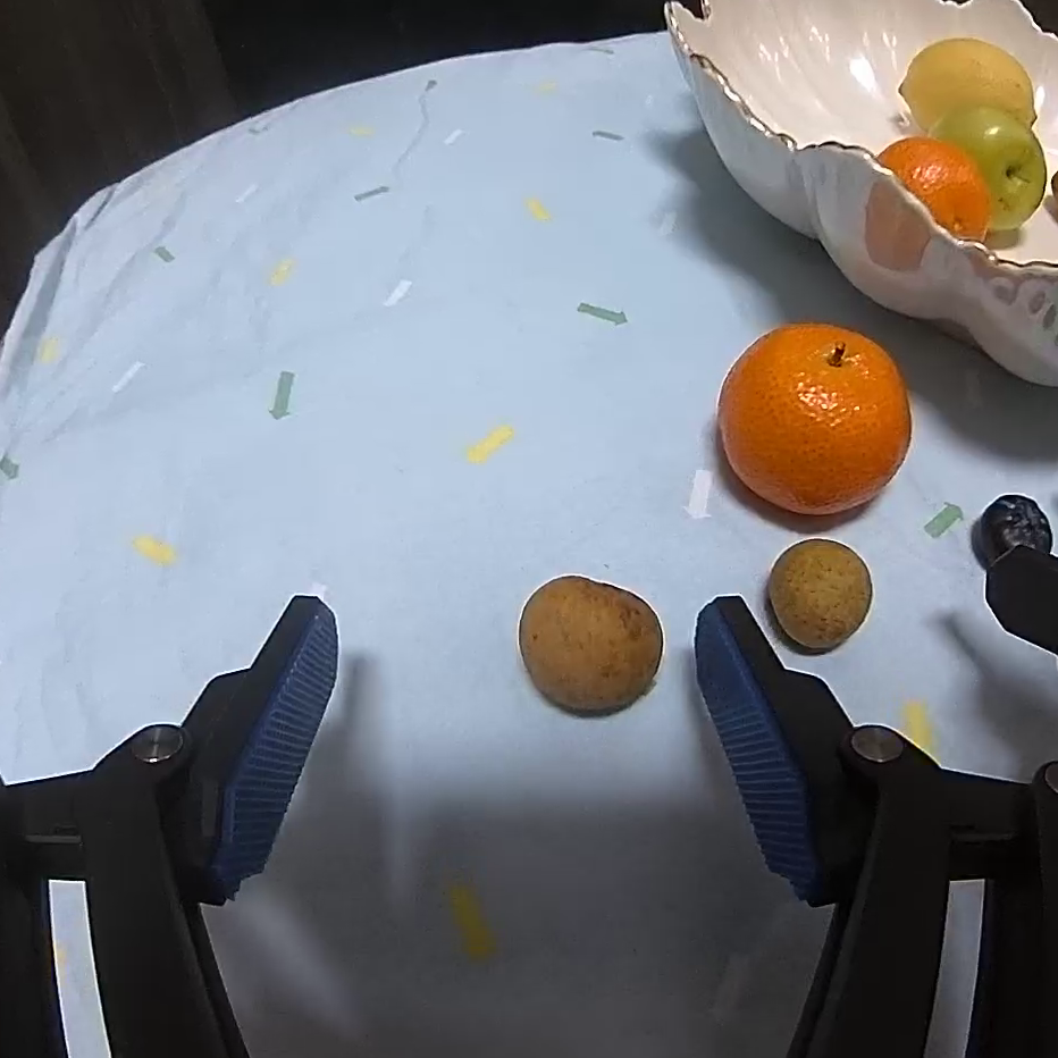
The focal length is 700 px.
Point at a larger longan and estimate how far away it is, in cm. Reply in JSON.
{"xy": [589, 646], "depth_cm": 11.9}
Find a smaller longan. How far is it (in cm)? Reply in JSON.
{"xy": [820, 595], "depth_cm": 12.6}
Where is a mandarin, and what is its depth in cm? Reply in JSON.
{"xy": [816, 416], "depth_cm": 13.7}
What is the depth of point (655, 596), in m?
0.147
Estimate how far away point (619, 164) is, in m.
0.266
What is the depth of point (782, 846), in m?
0.070
